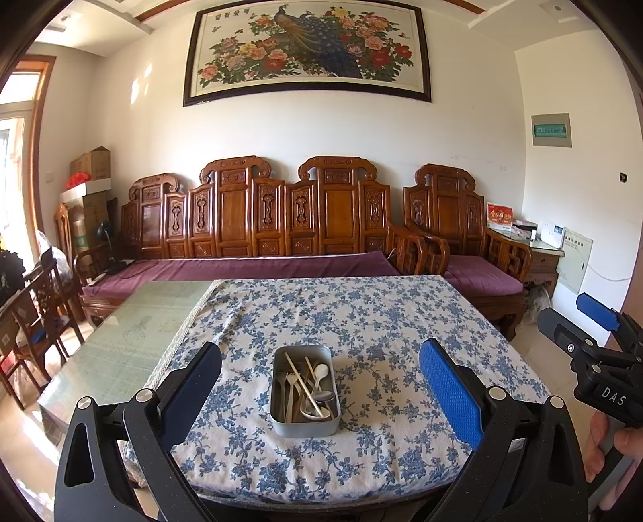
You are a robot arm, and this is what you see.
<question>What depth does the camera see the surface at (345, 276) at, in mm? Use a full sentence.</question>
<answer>The surface at (345, 276) appears at a camera distance of 1301mm.</answer>
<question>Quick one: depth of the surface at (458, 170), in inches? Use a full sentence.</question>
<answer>The surface at (458, 170) sits 59.8in from the camera.</answer>
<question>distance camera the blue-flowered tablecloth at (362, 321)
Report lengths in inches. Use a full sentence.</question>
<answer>The estimated depth of the blue-flowered tablecloth at (362, 321) from the camera is 28.3in.</answer>
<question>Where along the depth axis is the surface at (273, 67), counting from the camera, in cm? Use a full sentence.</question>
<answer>The z-distance from the camera to the surface at (273, 67) is 124.5cm.</answer>
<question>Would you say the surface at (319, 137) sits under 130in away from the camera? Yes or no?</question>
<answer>yes</answer>
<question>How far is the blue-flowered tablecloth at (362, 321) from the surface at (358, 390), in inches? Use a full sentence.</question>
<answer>In the real scene, the blue-flowered tablecloth at (362, 321) and the surface at (358, 390) are separated by 10.4in, point to point.</answer>
